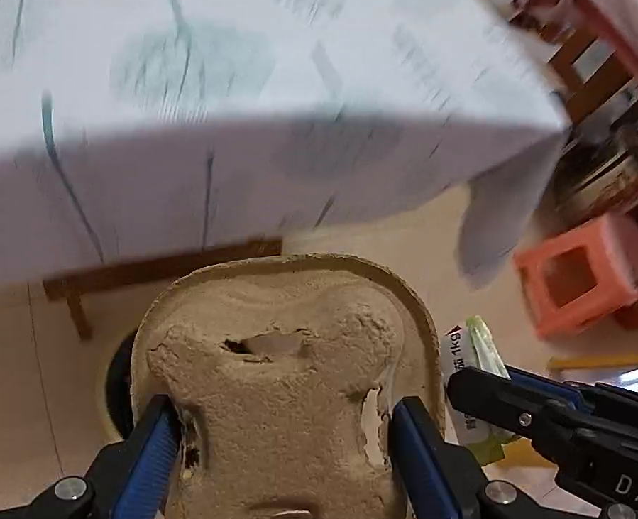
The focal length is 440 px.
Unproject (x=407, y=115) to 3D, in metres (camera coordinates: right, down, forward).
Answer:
(0.059, -0.094, 0.271)

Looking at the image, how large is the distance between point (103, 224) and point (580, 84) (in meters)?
2.153

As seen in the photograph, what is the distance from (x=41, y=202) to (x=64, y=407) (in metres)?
0.631

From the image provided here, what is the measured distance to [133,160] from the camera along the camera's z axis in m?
0.222

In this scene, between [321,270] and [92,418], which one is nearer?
[321,270]

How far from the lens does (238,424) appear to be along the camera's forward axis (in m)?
0.092

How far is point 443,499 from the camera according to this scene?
0.232 ft

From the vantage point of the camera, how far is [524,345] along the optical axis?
41.62 inches

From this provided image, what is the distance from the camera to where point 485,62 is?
1.087 ft

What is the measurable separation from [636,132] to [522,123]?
3.833 feet

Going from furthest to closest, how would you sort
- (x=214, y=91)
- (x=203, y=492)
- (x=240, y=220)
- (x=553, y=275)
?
(x=553, y=275) > (x=240, y=220) > (x=214, y=91) > (x=203, y=492)

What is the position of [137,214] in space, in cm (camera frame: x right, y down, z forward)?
(-12.0, -3.2, 27.2)

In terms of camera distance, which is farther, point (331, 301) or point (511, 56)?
point (511, 56)

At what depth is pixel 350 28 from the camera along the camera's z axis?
289 millimetres

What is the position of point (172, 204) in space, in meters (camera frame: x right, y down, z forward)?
(-0.096, -0.038, 0.276)

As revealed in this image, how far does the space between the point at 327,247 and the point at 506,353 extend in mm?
532

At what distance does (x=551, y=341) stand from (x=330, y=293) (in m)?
1.203

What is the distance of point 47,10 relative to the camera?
0.222m

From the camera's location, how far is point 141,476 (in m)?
0.075

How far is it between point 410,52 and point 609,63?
92.6cm

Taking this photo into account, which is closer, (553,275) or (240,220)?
(240,220)

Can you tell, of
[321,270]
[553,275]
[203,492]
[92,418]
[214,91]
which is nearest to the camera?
[203,492]

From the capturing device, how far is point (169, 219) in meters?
0.294
